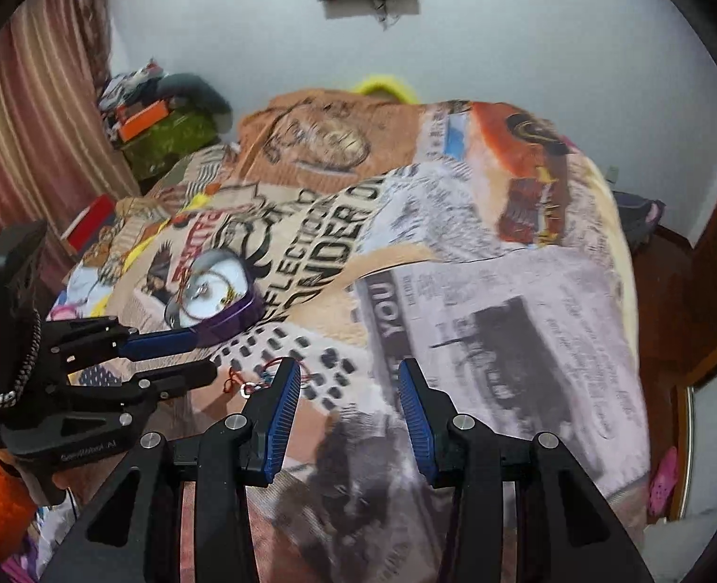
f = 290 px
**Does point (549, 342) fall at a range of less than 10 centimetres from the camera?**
no

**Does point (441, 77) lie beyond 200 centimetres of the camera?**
no

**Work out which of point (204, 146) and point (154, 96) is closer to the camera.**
point (154, 96)

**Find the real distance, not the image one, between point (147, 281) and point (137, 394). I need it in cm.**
25.4 centimetres

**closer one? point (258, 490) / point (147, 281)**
point (258, 490)

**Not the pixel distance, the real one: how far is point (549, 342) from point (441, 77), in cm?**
128.3 centimetres

